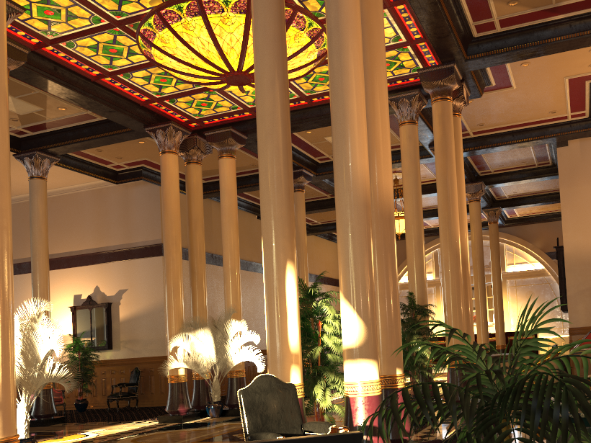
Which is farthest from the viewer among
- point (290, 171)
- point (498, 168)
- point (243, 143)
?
point (498, 168)

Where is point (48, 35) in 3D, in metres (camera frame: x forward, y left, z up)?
(10.39, 3.66, 2.70)

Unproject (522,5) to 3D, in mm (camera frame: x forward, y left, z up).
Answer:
(9669, -3380, 3239)

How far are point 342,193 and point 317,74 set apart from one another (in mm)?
6161

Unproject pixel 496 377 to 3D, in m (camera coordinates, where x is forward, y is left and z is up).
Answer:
(2.15, -0.73, -0.56)

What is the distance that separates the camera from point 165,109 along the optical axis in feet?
43.5

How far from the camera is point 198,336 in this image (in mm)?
12552

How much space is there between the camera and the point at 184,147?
45.7ft

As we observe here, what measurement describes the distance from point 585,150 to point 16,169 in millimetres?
14383

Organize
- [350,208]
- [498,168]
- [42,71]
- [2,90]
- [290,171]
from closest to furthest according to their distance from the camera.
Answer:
[2,90] < [350,208] < [290,171] < [42,71] < [498,168]

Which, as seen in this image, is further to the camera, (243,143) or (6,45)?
(243,143)

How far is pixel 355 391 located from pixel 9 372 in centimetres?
329

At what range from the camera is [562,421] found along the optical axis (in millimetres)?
1767

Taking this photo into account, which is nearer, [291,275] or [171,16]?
[291,275]

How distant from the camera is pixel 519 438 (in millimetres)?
1883

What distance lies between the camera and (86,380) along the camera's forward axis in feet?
55.1

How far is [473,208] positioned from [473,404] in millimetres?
17100

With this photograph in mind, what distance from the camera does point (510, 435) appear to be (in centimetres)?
730

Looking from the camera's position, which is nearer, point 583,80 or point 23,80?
point 23,80

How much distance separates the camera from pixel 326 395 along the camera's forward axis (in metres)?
6.54

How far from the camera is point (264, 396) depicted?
15.1 feet

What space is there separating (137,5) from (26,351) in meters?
4.97

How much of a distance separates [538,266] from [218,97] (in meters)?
17.9
